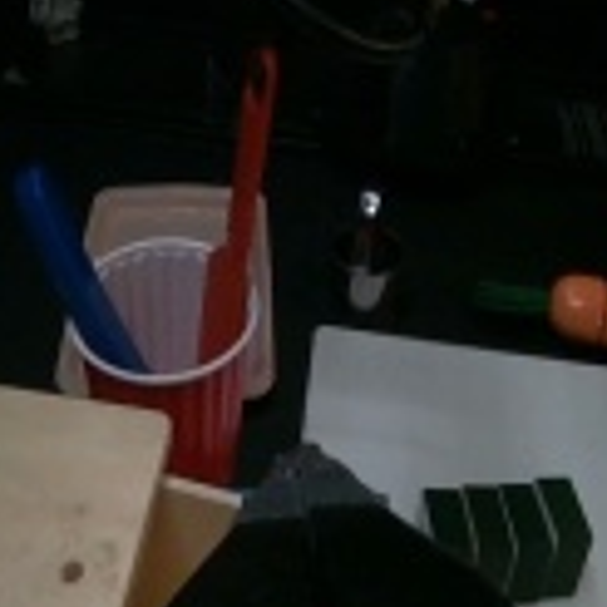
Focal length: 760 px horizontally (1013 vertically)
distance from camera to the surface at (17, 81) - 80.6 centimeters
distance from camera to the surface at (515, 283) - 62.9 centimeters
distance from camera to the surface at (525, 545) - 39.2 centimeters
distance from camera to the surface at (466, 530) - 39.7 centimeters
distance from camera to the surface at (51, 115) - 76.4 centimeters
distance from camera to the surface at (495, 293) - 58.3 centimeters
